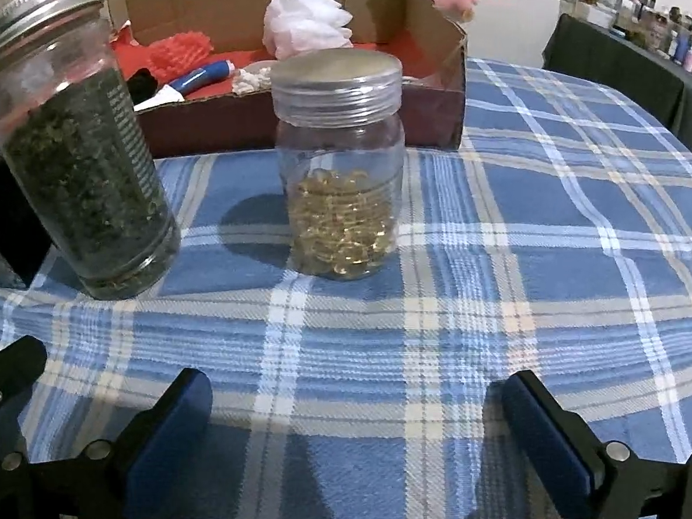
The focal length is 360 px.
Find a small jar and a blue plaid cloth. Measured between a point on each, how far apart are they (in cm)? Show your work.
Small jar: at (336, 100), depth ≈ 8.9 cm
Blue plaid cloth: at (359, 503), depth ≈ 8.5 cm
Difference in the image plane ≈ 11.0 cm
Depth difference = 8.9 - 8.5 = 0.4 cm
Total distance = √(difference in the image plane² + depth difference²) = √(11.0² + 0.4²) = 11.0 cm
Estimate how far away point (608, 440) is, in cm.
9.0
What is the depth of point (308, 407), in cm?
10.6
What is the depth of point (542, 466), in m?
0.08
